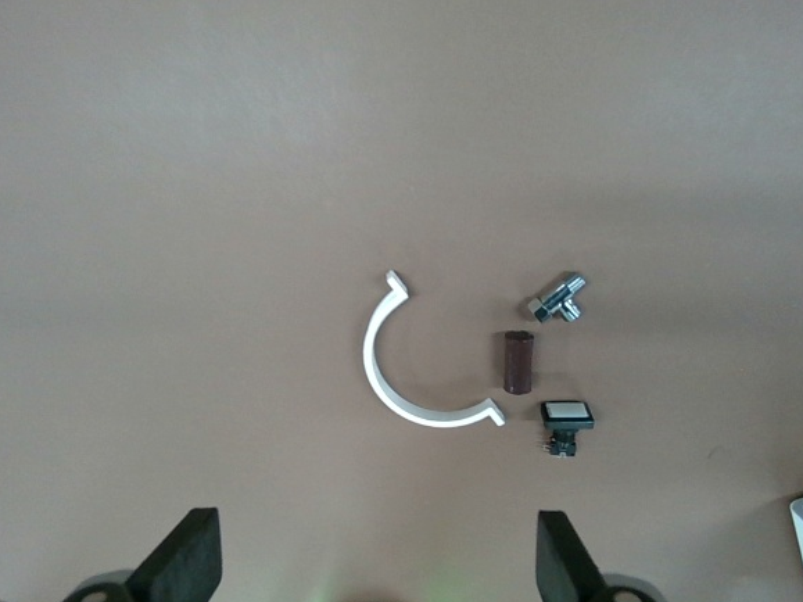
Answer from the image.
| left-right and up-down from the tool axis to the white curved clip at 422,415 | 20 mm to the right, 58 mm down. |
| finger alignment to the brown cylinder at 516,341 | 114 mm to the right, 25 mm up. |
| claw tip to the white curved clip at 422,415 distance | 417 mm. |
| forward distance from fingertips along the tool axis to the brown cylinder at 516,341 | 378 mm. |
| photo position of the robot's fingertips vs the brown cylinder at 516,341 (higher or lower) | Lower. |
